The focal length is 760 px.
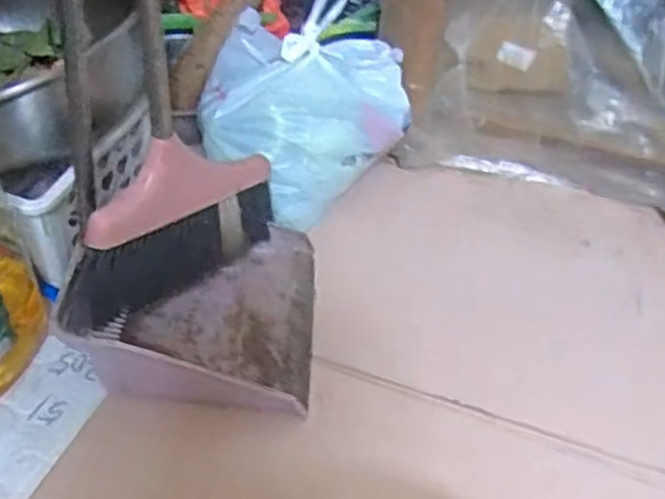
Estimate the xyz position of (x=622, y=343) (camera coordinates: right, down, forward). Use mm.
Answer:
(328, 106, 864)

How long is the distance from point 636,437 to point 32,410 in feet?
1.998

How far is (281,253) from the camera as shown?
90.2cm

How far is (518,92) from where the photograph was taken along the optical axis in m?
0.960

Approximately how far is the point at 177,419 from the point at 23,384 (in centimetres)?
16.4

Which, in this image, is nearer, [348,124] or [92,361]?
[92,361]

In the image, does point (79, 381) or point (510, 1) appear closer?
point (79, 381)

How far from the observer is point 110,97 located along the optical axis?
2.448 feet

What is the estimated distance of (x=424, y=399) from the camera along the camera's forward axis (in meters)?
0.765

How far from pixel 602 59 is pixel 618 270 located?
0.827 feet

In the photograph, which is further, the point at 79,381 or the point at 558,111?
the point at 558,111

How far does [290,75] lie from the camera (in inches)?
33.62

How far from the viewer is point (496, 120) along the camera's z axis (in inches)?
38.68

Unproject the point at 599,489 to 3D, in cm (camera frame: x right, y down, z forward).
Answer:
(25.0, 22.5, 71.3)

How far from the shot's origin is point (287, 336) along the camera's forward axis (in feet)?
2.700

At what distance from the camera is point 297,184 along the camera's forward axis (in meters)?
0.892

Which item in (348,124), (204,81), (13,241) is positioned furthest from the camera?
(204,81)

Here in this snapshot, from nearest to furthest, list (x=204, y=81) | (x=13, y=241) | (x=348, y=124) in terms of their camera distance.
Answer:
(x=13, y=241)
(x=348, y=124)
(x=204, y=81)

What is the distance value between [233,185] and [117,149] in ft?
0.514

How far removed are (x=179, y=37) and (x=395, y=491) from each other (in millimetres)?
696

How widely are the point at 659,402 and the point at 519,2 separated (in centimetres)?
47.9

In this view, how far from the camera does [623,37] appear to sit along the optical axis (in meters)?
0.881

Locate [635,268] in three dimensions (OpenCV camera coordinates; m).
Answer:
(0.363, 0.023, 0.917)
